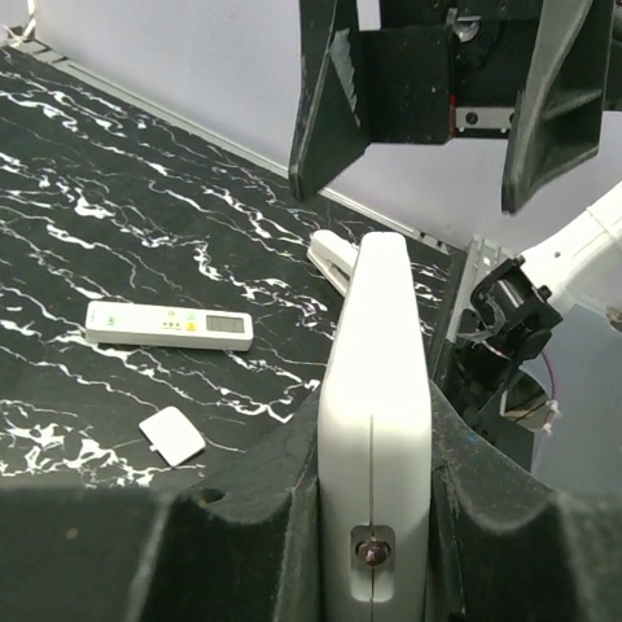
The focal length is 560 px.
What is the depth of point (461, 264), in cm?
83.4
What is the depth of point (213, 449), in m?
0.479
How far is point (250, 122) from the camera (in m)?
0.858
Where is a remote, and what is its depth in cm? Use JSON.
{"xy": [170, 327], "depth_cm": 52.7}
